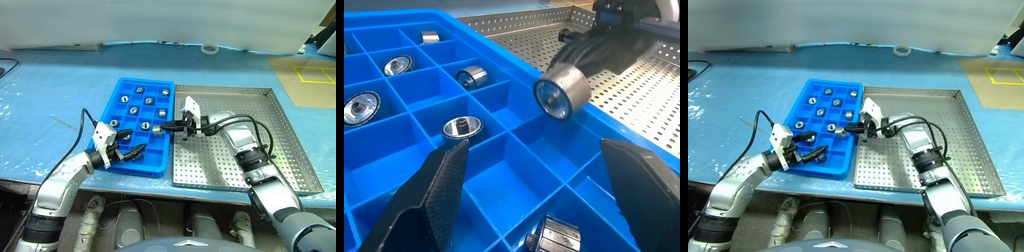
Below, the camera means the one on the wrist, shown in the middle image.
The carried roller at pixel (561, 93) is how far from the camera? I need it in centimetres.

It's roughly 13.6 centimetres from the lens.

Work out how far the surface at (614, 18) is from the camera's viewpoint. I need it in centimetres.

I'd estimate 16.1 centimetres.

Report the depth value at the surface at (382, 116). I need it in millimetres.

167 millimetres.

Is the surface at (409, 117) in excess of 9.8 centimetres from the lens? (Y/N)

Y

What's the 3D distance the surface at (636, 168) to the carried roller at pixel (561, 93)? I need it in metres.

Approximately 0.074 metres.

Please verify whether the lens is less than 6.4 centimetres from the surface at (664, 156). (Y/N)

N

